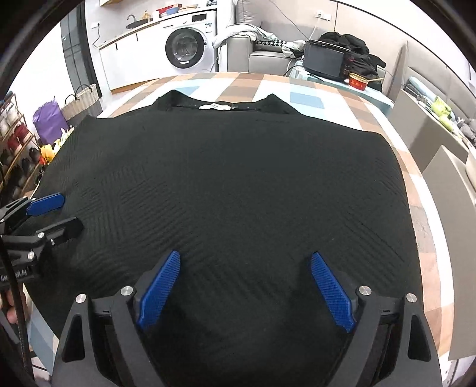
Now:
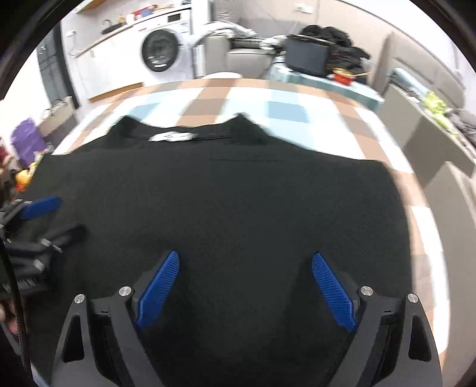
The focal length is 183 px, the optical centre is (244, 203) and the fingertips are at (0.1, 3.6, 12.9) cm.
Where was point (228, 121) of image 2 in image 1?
[259, 101]
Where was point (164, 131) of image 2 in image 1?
[210, 103]
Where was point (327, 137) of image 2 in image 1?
[339, 120]
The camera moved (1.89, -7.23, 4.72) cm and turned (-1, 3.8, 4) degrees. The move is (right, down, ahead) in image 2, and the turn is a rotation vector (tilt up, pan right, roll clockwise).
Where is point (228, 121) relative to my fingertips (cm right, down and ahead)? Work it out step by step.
Match in image 1: (259, 101)
Lens distortion: too large to triangulate
Depth ≈ 22.0 cm
Right of the camera ≈ -2.2 cm
Down from the camera ≈ -10.7 cm
From the fingertips = (right, down, depth) - fingertips = (-2.2, -10.7, 22.0) - (0.1, 3.6, 12.9) = (-2.3, -14.3, 9.1) cm
If I closed now, would that point be between the fingertips? no
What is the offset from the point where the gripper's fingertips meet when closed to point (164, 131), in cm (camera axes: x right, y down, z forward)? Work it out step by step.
Match in image 1: (210, 103)
Lens distortion: too large to triangulate
Depth ≈ 22.5 cm
Right of the camera ≈ -11.3 cm
Down from the camera ≈ -10.2 cm
From the fingertips = (right, down, depth) - fingertips = (-11.3, -10.2, 22.5) - (0.1, 3.6, 12.9) = (-11.4, -13.8, 9.6) cm
If I closed now, would that point be between the fingertips? no
